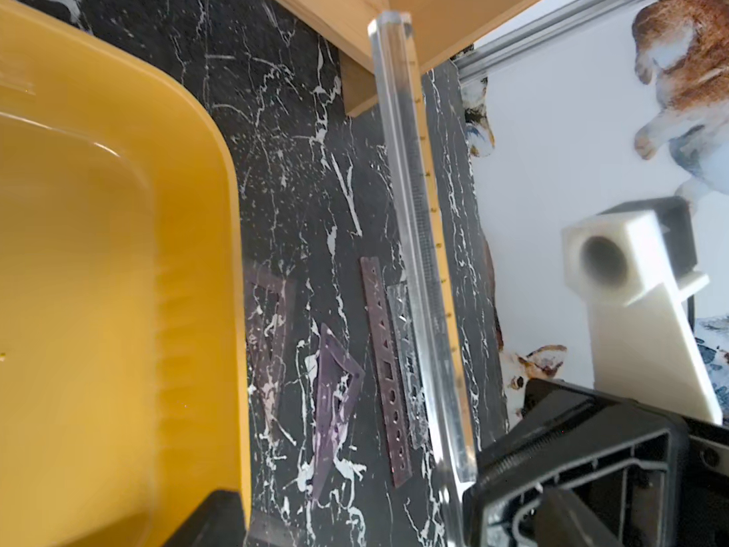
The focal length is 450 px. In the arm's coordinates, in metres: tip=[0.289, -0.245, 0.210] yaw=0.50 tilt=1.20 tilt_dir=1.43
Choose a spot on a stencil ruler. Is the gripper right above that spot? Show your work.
Stencil ruler: at (385, 375)
Spot straight below the gripper: (15, 481)
Gap right in the picture ≈ 0.281 m
Gap up in the picture ≈ 0.074 m
Picture right, in the arm's axes = (cos(yaw), sin(yaw)) = (cos(0.50), sin(0.50)) = (0.878, 0.479)
Picture up, in the arm's axes = (-sin(yaw), cos(yaw)) = (-0.479, 0.878)
Move = gap right × picture right + gap up × picture up = 0.281 × (0.878, 0.479) + 0.074 × (-0.479, 0.878) = (0.211, 0.200) m
New position = tip + move = (0.289, -0.245) + (0.211, 0.200) = (0.500, -0.045) m
Length of the move = √(0.211² + 0.200²) = 0.291 m
Lined up (within 0.02 m)? 0.291 ≥ 0.02, so no
